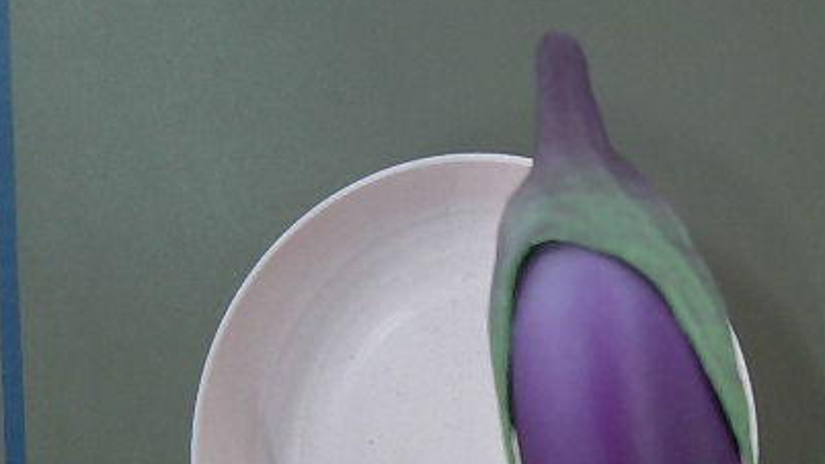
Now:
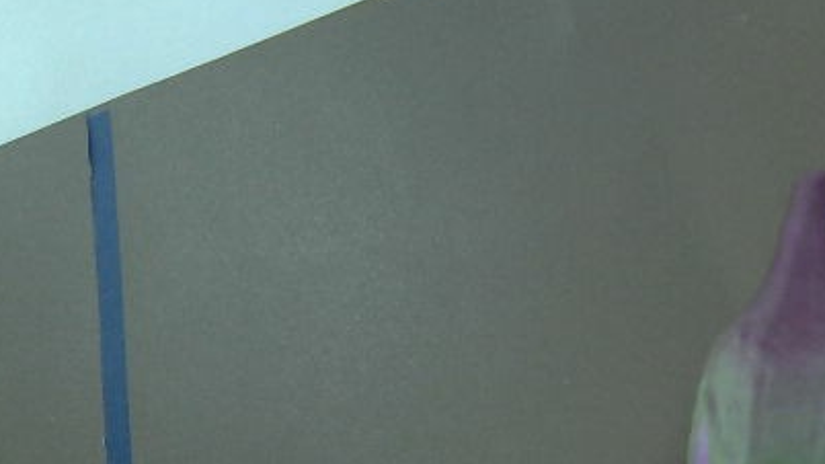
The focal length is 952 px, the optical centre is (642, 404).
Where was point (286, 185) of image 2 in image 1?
out of view
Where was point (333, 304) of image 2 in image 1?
[176, 30]
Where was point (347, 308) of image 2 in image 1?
[187, 33]
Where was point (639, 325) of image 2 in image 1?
[394, 52]
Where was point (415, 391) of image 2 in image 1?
[234, 94]
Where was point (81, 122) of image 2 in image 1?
out of view
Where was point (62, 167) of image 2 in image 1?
out of view
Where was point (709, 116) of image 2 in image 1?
out of view
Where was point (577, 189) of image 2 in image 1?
out of view
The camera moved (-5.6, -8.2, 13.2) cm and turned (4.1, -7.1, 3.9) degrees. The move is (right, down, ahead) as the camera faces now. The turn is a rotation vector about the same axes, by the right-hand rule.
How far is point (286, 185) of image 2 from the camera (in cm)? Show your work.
Match in image 1: out of view, so can't triangulate
Depth ≈ 29.5 cm
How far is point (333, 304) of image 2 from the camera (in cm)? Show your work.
Match in image 1: (176, 30)
Lens distortion: small
Corrected for the turn = (176, 30) rotated by (-4.1, 7.1, -3.9) degrees = (303, 149)
Disparity in y = 149 - 304 = -155 px
Pixels from centre = 149 - 404 = -255 px
Depth = (focal length * move down - pixels from centre * move ahead) / disparity = (952 * (-8.2) - (-255) * 13.2) / (-155) = (-7806.4 - (-3366)) / (-155) = -4440.4 / (-155) = 28.6 cm
